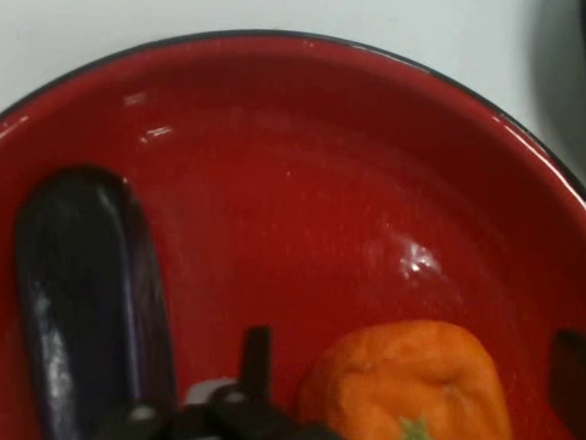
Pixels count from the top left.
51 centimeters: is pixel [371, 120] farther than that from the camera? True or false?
False
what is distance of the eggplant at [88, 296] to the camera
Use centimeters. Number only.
21.4
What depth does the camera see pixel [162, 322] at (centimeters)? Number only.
23.0
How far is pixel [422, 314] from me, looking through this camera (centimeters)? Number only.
24.2
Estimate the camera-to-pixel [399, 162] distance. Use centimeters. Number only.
24.7
